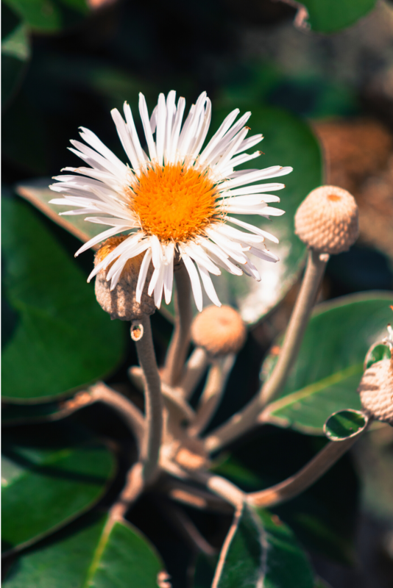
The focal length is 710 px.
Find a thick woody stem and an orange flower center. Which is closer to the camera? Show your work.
Thick woody stem: at (283, 357), depth ≈ 14.7 cm
Orange flower center: at (174, 202), depth ≈ 12.7 cm
Compare the depths: 12.7 < 14.7
Closer to the camera: orange flower center
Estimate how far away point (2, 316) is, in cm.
16.3
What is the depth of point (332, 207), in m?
0.125
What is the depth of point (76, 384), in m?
0.163
